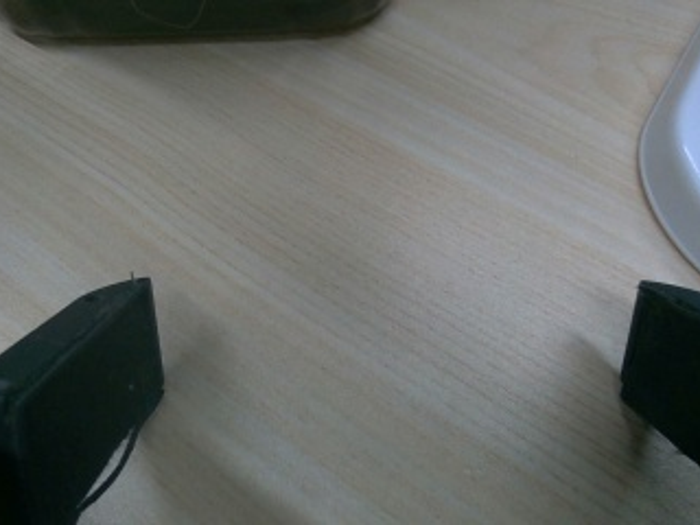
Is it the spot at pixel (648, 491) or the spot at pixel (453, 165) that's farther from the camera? Ranking the spot at pixel (648, 491) and the spot at pixel (453, 165) by depth, the farther comes out as the spot at pixel (453, 165).
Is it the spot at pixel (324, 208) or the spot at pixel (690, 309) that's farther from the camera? Ranking the spot at pixel (324, 208) and the spot at pixel (690, 309) by depth, the farther comes out as the spot at pixel (324, 208).
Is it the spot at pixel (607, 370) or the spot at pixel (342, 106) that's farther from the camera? Ranking the spot at pixel (607, 370) and the spot at pixel (342, 106) by depth, the farther comes out as the spot at pixel (342, 106).
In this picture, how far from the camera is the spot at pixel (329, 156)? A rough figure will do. Along the camera's viewing axis, the spot at pixel (329, 156) is 12cm out.
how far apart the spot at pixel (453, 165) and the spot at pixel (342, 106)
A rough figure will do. The distance from the spot at pixel (453, 165) to the spot at pixel (342, 106) is 4cm.
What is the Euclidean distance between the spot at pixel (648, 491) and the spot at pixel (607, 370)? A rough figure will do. The 3D distance between the spot at pixel (648, 491) and the spot at pixel (607, 370) comes to 2cm.
